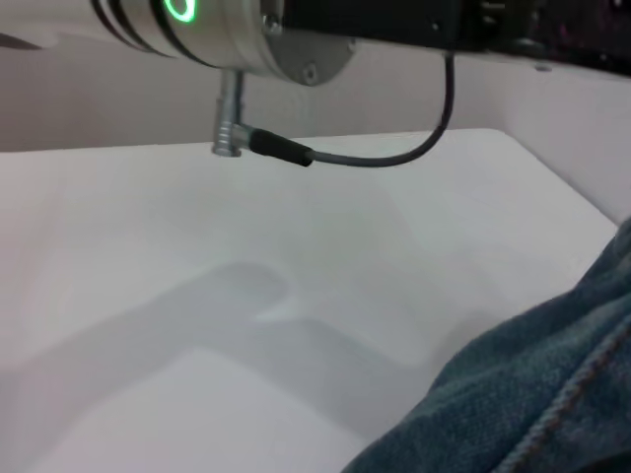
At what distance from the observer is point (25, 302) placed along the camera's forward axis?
0.403 m

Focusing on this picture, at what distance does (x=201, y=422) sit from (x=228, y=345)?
60 mm

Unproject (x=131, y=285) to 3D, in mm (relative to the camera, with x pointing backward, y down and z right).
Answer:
(-422, 33, -134)

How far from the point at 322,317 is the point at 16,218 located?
272mm

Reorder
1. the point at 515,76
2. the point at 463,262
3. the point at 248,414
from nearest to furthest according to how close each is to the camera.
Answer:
the point at 248,414
the point at 463,262
the point at 515,76

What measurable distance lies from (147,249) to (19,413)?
16.0cm

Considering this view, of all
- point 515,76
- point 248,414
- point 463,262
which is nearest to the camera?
point 248,414

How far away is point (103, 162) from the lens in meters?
0.577

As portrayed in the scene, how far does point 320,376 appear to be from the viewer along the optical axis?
1.178 ft

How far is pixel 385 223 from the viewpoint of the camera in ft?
1.664

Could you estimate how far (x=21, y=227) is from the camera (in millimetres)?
478

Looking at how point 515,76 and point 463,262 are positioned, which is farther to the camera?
point 515,76

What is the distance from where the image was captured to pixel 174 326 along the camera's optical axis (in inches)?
15.32

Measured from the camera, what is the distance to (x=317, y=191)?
0.546 metres

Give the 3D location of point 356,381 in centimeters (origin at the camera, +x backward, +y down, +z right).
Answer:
(-35.8, 8.6, 2.0)

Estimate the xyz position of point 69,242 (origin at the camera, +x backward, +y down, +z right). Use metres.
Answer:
(-0.462, 0.004, -0.194)

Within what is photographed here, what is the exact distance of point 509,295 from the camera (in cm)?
43.3

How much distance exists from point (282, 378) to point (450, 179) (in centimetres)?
29.7

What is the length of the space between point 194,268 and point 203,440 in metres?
0.154

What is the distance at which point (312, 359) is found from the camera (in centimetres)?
37.1

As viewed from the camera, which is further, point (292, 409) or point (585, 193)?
point (585, 193)

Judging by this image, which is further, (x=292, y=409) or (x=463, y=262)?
(x=463, y=262)

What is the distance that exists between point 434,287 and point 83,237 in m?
0.273
